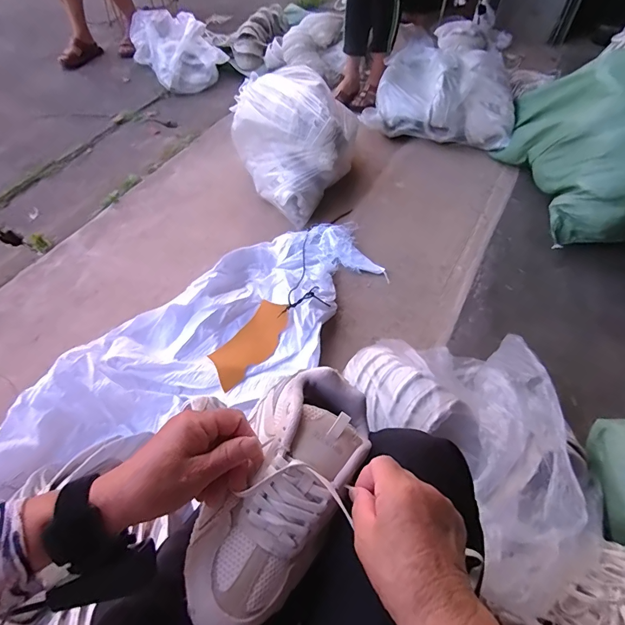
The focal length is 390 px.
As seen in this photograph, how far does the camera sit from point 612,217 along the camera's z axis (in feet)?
3.157

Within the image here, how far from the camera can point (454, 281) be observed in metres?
1.050

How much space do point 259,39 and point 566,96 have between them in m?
1.721

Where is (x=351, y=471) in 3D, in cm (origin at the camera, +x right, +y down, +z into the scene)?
(3.5, 14.2, 34.4)

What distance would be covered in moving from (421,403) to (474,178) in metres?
1.006

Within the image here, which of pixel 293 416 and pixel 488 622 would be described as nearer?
pixel 488 622

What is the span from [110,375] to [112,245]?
1.874 ft

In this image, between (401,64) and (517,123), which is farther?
(401,64)

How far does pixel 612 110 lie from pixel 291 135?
82.2 centimetres

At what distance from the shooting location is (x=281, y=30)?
86.90 inches

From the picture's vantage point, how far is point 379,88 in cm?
155.0

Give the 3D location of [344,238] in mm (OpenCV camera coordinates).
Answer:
(90, -210, 1094)

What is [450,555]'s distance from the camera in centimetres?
25.9

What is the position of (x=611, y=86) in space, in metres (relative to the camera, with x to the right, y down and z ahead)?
(0.735, -0.557, 0.950)

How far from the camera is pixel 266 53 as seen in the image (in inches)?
80.60

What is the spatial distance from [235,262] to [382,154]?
883 millimetres

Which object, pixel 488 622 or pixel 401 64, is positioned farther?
pixel 401 64

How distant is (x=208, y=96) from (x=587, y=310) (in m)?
1.891

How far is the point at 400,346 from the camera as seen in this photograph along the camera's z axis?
2.486 feet

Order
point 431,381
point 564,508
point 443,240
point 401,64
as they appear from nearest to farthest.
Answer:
point 564,508
point 431,381
point 443,240
point 401,64

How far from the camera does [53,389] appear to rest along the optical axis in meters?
0.807

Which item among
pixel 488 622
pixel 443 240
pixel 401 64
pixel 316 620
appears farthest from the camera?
pixel 401 64

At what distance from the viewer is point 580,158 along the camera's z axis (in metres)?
1.002
